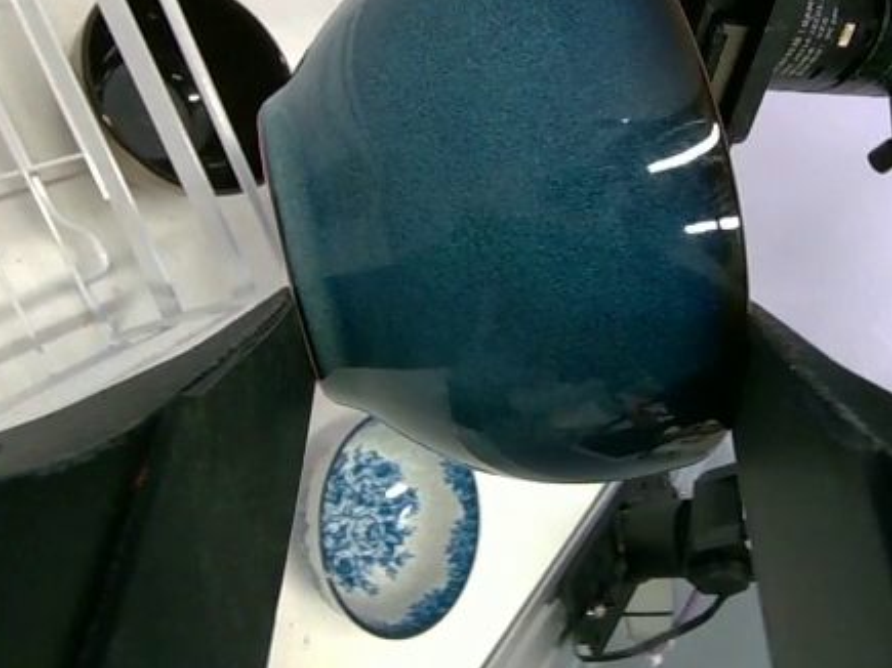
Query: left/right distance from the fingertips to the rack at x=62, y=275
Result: left: 22.9 cm
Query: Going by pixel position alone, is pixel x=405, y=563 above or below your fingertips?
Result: below
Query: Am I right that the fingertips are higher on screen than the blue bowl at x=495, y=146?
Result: no
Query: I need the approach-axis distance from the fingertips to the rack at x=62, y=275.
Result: 13.1 cm
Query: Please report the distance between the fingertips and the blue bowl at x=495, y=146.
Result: 4.4 cm
